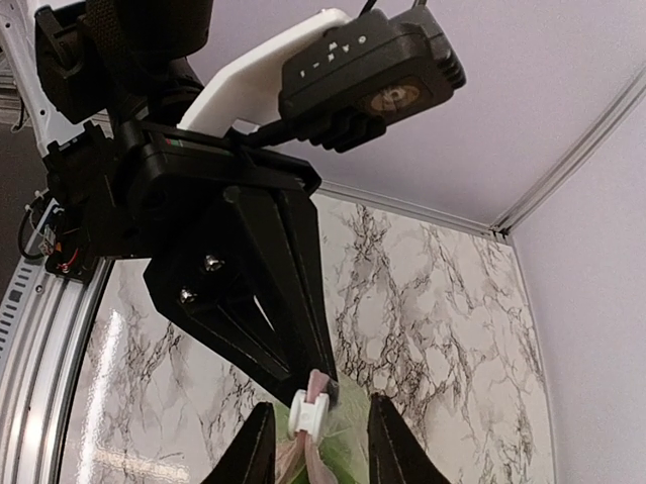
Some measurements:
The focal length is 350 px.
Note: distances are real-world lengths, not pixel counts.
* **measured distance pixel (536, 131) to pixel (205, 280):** 25.3 inches
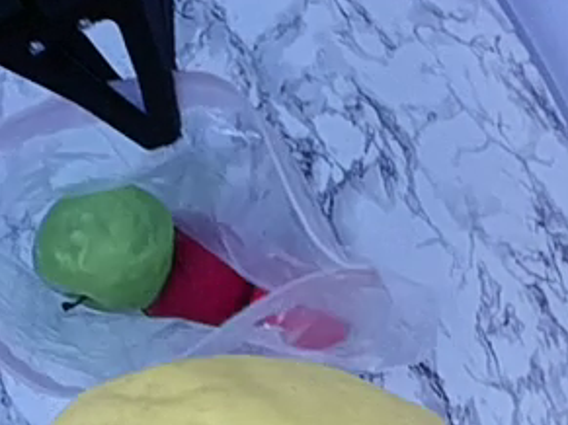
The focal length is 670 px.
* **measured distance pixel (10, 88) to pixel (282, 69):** 9.6 inches
